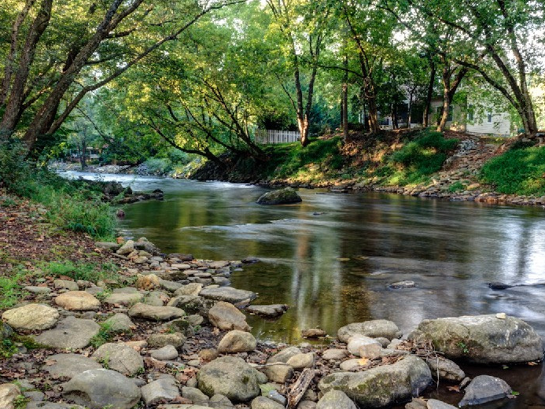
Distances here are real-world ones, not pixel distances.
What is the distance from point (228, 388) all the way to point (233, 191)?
76.8ft

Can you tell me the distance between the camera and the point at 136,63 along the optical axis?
1789 centimetres

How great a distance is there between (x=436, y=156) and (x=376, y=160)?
3.99 meters

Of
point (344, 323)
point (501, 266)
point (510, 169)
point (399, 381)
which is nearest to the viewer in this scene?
point (399, 381)

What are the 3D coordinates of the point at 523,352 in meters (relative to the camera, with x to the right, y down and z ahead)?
(2.46, 1.45, 4.75)

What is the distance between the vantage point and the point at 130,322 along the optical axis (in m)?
5.08

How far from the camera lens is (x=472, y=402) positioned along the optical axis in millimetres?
4039

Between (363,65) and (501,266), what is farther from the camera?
(363,65)

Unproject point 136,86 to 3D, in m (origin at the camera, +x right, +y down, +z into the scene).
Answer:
(-7.14, -6.18, 26.03)

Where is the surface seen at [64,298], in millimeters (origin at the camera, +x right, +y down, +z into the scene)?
(-2203, 994, 5264)

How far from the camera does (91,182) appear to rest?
71.2 feet

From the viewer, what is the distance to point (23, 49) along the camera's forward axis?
541 inches

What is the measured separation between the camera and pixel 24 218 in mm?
8688

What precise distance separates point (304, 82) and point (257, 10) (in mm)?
10127

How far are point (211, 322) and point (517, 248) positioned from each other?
26.0 feet

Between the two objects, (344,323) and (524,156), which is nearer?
(344,323)

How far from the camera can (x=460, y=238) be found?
1199 centimetres

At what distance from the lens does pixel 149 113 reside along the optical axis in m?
30.2

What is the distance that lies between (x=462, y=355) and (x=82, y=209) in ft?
24.5

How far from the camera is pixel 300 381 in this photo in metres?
4.15

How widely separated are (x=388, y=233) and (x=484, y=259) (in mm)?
3303

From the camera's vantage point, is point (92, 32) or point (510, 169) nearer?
point (92, 32)

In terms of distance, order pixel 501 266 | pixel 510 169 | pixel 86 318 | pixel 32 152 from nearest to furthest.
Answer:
pixel 86 318, pixel 501 266, pixel 32 152, pixel 510 169
